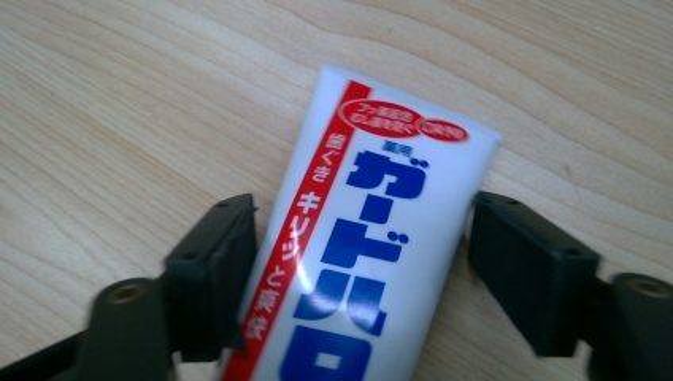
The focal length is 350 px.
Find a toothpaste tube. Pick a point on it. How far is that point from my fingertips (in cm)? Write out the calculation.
Where the fingertips would meet: at (363, 210), depth ≈ 11.2 cm
Toothpaste tube: at (391, 159), depth ≈ 9.8 cm
Forward = object depth - fingertip depth = 9.8 - 11.2 = -1.4 cm
Right of the fingertips ≈ 0.7 cm
Down from the fingertips ≈ -1.5 cm
Total distance = √(forward² + right² + down²) = √((-1.4)² + 0.7² + (-1.5)²) = 2.2 cm
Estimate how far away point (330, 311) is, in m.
0.087
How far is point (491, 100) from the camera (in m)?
0.119
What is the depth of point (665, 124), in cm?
11.7
